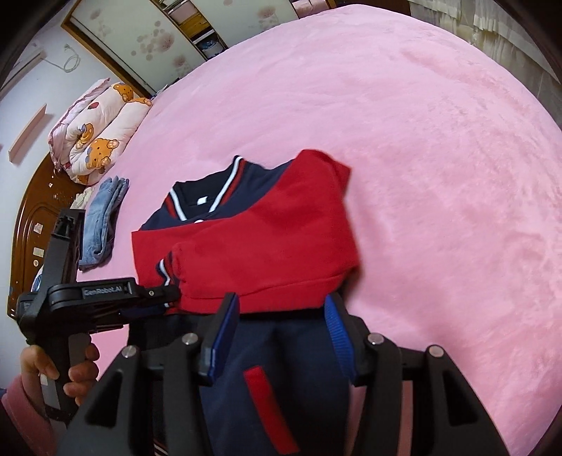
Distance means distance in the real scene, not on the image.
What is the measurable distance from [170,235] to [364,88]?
1.116 feet

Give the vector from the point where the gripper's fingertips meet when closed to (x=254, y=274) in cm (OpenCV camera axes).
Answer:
(-2.4, -0.9, 5.0)

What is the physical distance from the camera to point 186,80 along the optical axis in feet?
3.013

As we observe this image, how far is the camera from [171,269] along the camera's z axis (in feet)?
0.776

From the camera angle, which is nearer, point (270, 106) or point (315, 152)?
point (315, 152)

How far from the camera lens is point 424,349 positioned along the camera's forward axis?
11.3 cm

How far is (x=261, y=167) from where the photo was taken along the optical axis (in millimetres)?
245

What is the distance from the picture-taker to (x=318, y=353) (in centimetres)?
14.1

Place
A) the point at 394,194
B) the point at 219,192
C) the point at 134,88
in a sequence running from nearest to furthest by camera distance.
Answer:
the point at 394,194 → the point at 219,192 → the point at 134,88

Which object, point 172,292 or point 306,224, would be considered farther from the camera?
point 172,292

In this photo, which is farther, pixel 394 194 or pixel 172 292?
pixel 172 292

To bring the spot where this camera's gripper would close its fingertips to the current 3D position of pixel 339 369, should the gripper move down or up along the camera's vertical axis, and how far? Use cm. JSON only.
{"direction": "down", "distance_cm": 5.4}

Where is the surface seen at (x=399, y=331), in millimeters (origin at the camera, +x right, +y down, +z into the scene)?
(84, 64, 128)

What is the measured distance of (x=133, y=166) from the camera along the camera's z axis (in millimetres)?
572

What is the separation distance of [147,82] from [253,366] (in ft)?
8.748

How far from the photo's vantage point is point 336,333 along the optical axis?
3.65 inches

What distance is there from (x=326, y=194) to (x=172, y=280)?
7.90 inches

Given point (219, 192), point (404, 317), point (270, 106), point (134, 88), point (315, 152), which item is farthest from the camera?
point (134, 88)

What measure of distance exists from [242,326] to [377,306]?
4.42 inches

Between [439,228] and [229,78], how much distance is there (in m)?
0.672

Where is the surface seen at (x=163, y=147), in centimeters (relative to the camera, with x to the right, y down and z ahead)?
(-31.3, -25.0, 47.2)

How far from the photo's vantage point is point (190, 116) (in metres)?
0.484

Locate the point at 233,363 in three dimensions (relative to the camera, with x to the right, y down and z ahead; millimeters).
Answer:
(-41, 105, 161)

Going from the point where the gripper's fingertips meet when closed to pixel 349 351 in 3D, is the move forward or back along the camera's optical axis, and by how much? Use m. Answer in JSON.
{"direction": "back", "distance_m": 0.055}

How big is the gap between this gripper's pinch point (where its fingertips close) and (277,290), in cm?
3.4

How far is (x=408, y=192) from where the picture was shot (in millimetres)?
160

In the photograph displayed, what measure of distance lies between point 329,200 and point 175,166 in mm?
343
